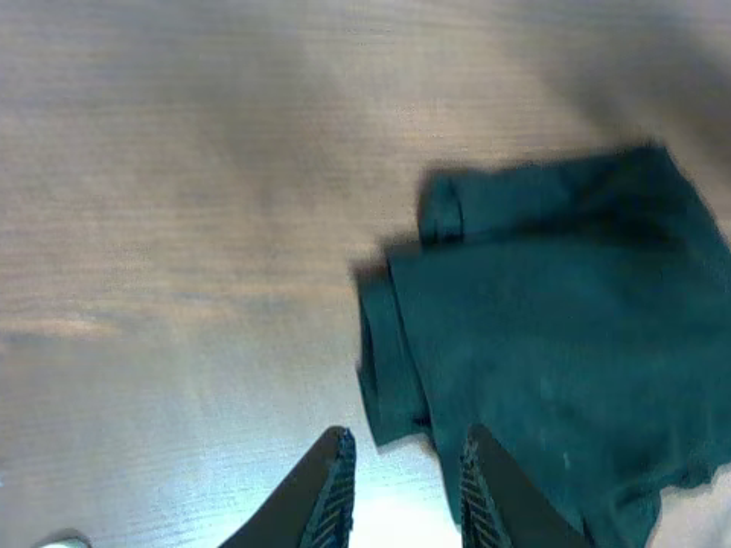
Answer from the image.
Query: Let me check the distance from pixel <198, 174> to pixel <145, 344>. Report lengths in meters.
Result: From pixel <198, 174> to pixel <145, 344> it is 0.113 meters.
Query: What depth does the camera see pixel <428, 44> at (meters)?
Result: Measured from the camera, pixel <428, 44> is 0.373 meters away.
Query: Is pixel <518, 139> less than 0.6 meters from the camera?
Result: Yes
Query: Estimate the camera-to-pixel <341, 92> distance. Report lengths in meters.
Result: Relative to the camera, pixel <341, 92> sits at a depth of 0.356 meters.
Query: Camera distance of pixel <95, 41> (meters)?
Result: The depth of pixel <95, 41> is 0.334 meters.
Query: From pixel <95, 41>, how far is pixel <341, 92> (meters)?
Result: The Euclidean distance from pixel <95, 41> to pixel <341, 92> measures 0.163 meters.
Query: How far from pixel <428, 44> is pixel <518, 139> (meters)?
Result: The vector from pixel <518, 139> to pixel <428, 44> has a length of 0.099 meters.
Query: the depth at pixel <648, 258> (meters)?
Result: The camera is separated from pixel <648, 258> by 0.346 meters.
